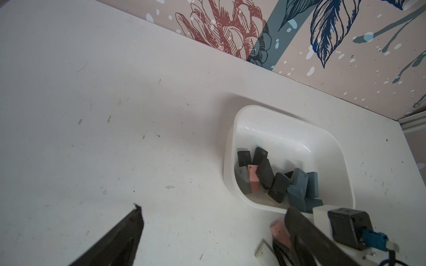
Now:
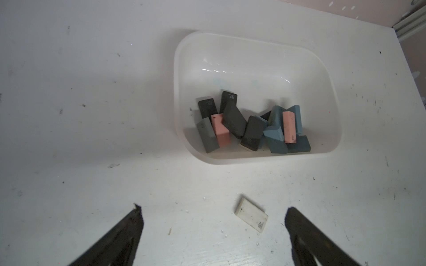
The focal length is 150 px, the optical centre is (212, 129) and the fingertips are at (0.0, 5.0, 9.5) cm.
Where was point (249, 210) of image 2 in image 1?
[268, 255]
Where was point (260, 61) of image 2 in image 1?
[289, 130]
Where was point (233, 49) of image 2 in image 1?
[271, 120]
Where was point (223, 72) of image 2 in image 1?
[258, 131]
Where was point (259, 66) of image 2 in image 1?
[286, 133]
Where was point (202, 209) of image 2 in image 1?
[229, 243]
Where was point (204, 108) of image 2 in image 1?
[243, 158]
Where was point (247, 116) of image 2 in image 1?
[275, 172]
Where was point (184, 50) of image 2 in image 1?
[240, 115]
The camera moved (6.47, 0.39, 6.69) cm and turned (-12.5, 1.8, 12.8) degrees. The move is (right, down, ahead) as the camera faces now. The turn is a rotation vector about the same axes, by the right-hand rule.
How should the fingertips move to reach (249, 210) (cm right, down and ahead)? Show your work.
In image 1: (268, 255)
Lens distortion: small
With the camera's turn undone = (268, 255) rotated by (12.5, -1.8, -12.8) degrees = (275, 194)
Parallax in x = 275 - 249 = 26 px
Pixels from centre = 275 - 212 = 63 px
Depth = (focal length × move right - pixels from centre × move ahead) / parallax = (150 × 6.47 - 63 × 6.69) / 26 = (970.5 - 421.47) / 26 = 549.03 / 26 = 21.1 cm
Right of the camera ≈ 5.3 cm
Down from the camera ≈ 10.6 cm
From the fingertips = (right, down, depth) - fingertips = (5.3, 10.6, 21.1) - (0.0, 5.0, 9.5) = (5.3, 5.6, 11.6) cm
Between the fingers? no
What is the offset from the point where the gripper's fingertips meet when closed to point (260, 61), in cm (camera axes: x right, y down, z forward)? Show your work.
In image 1: (289, 130)
Lens distortion: small
With the camera's turn undone = (289, 130) rotated by (12.5, -1.8, -12.8) degrees = (280, 80)
Parallax in x = 280 - 260 = 20 px
Pixels from centre = 280 - 212 = 68 px
Depth = (focal length × move right - pixels from centre × move ahead) / parallax = (150 × 6.47 - 68 × 6.69) / 20 = (970.5 - 454.92) / 20 = 515.58 / 20 = 25.8 cm
Right of the camera ≈ 8.4 cm
Down from the camera ≈ -11.1 cm
From the fingertips = (right, down, depth) - fingertips = (8.4, -11.1, 25.8) - (0.0, 5.0, 9.5) = (8.4, -16.1, 16.3) cm
Between the fingers? no
